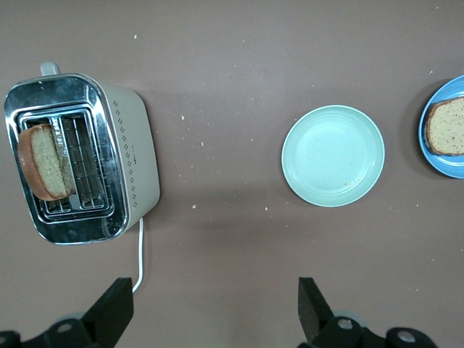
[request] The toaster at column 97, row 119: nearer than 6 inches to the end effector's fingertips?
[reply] no
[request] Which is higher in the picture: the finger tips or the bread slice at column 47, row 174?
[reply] the bread slice at column 47, row 174
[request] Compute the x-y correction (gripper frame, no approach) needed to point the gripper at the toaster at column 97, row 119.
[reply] left by 7.1 inches, up by 4.8 inches
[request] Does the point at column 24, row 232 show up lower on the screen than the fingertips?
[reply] no
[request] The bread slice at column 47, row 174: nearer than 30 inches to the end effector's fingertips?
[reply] yes
